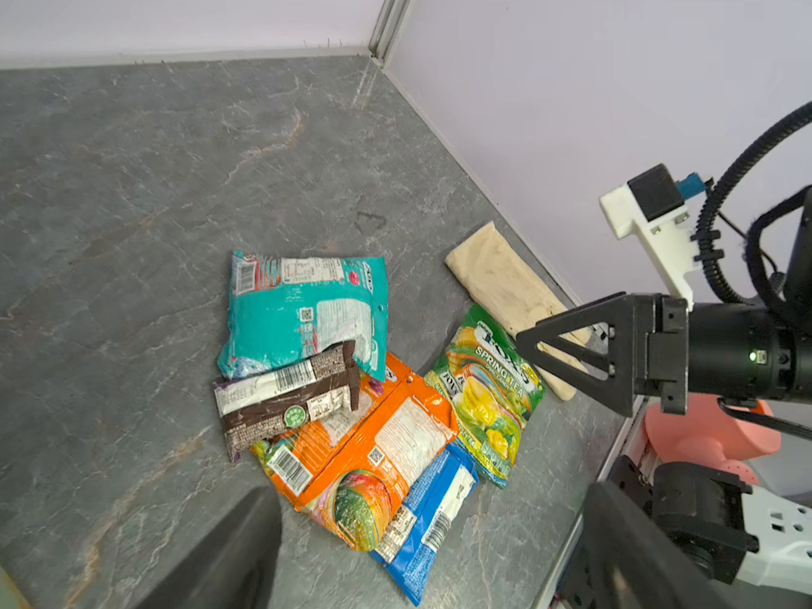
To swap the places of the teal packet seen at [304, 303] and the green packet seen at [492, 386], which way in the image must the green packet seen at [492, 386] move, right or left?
left
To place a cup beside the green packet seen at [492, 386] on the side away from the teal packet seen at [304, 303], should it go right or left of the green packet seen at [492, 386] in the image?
right
